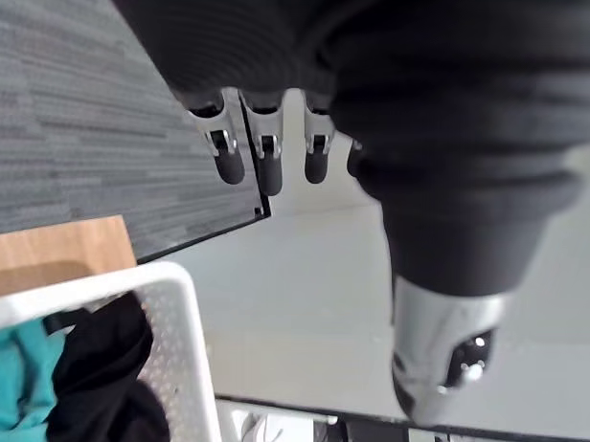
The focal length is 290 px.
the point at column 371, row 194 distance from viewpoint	8 centimeters
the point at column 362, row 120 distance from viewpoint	6 centimeters
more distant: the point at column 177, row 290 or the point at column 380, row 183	the point at column 177, row 290
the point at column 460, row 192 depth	6 centimeters
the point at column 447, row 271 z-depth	8 centimeters
